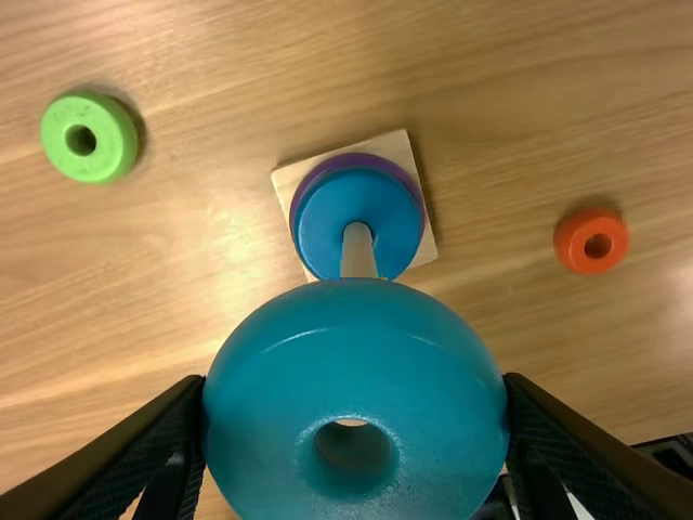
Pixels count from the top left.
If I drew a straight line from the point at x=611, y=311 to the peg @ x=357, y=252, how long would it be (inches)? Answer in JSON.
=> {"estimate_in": 9.0}
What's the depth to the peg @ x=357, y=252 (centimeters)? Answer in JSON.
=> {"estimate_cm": 17.6}
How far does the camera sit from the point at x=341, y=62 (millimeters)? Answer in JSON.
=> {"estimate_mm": 246}
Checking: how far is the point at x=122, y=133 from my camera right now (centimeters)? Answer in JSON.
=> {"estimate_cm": 24.0}
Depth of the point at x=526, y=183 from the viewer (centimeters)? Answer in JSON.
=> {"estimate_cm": 27.1}
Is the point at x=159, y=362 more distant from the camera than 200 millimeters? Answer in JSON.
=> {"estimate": true}
